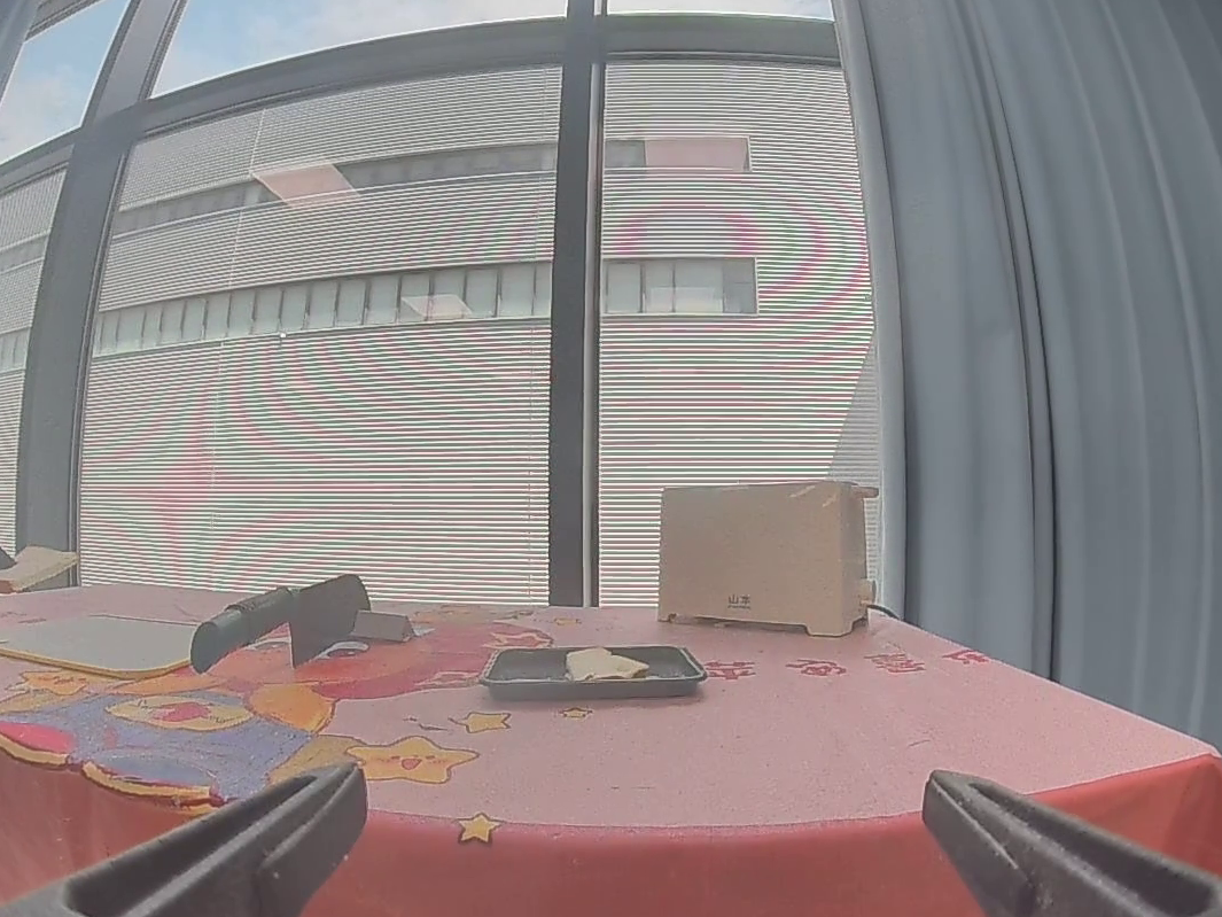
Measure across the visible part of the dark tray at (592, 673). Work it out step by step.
Physical size ≈ 16.4 cm
Edges: (483, 674), (703, 672)
Size in the image = √((703 − 483)² + (674 − 672)²) = 220 px
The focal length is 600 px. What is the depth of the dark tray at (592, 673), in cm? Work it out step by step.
Distance from the camera = focal length × physical size / size in the image = 600 × 16.4 / 220 = 44.7 cm
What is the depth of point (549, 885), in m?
0.203
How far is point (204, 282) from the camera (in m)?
1.230
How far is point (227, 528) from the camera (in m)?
1.206
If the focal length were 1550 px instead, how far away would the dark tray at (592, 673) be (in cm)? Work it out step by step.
Distance from the camera = focal length × physical size / size in the image = 1550 × 16.4 / 220 = 115.5 cm
